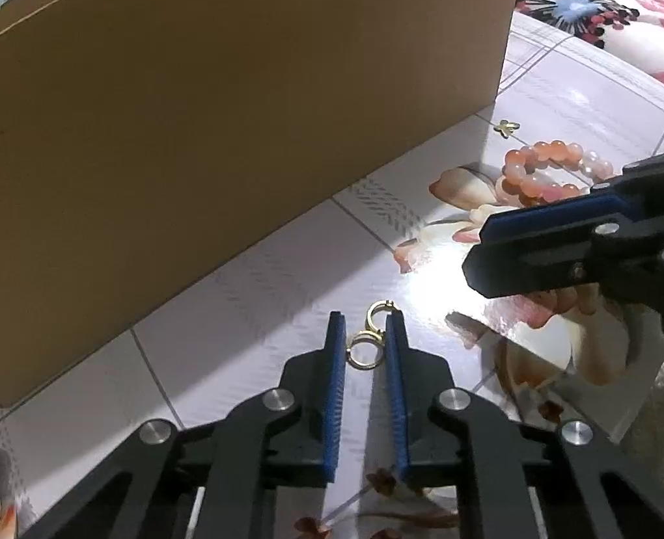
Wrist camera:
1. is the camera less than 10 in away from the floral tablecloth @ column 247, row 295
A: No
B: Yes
B
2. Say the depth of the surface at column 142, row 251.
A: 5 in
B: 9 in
A
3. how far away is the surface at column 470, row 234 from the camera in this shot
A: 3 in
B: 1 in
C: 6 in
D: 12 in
C
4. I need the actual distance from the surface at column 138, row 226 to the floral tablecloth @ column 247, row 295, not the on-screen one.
2 in
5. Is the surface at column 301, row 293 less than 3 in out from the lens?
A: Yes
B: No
B
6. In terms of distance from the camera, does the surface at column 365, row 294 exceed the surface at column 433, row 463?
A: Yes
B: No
A
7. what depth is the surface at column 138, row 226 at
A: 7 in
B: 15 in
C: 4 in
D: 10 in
C
